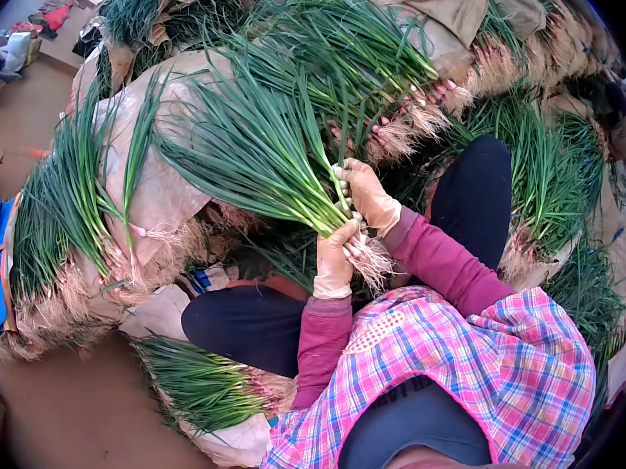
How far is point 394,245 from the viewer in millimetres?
404

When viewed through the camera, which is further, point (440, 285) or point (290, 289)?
point (290, 289)

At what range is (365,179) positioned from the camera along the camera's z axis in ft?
1.30

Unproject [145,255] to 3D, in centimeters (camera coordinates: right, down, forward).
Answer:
(-35.1, 4.8, 41.7)

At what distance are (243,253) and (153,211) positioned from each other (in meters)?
0.32

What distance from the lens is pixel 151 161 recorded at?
0.46m

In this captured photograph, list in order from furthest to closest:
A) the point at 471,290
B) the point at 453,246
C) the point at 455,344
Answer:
1. the point at 453,246
2. the point at 471,290
3. the point at 455,344

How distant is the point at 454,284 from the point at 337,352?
22.9 cm

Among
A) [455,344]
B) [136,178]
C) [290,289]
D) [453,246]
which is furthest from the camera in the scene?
[290,289]

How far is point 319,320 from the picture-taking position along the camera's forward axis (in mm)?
381

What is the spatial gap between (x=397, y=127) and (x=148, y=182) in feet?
1.92

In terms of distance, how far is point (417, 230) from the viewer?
0.37 meters

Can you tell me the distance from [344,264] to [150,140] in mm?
535

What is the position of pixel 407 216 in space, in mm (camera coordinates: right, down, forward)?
(157, -29, 378)

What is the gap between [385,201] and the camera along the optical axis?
383 mm

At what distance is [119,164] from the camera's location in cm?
41.1

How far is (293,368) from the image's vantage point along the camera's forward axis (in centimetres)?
40.2

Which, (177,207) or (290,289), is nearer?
(177,207)

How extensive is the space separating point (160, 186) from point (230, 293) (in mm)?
292

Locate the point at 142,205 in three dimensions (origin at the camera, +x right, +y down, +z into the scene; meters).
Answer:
(-0.379, -0.062, 0.436)

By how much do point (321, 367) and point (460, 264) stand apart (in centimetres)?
28.9

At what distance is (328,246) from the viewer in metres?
0.39
